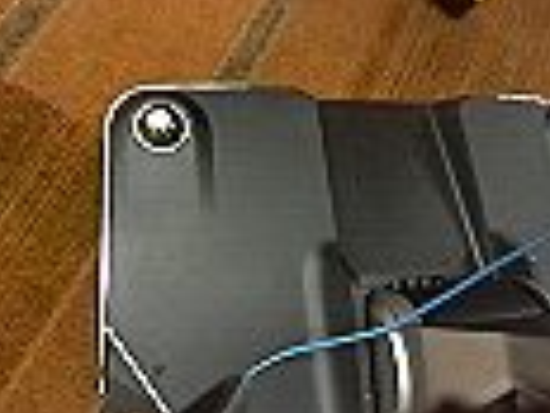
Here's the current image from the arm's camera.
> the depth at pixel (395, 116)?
Pixel (395, 116) has a depth from the camera of 545 millimetres.
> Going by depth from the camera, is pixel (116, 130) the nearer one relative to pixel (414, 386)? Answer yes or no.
No.
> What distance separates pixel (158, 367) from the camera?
From where the picture was taken, pixel (158, 367) is about 405 millimetres away.
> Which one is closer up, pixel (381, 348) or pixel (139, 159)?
The nearer to the camera, of pixel (381, 348) and pixel (139, 159), is pixel (381, 348).
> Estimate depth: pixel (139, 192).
The range from the camera to pixel (139, 192) is 437 millimetres.
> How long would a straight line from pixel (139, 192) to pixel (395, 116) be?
A straight line from pixel (139, 192) to pixel (395, 116) would be 325 millimetres long.
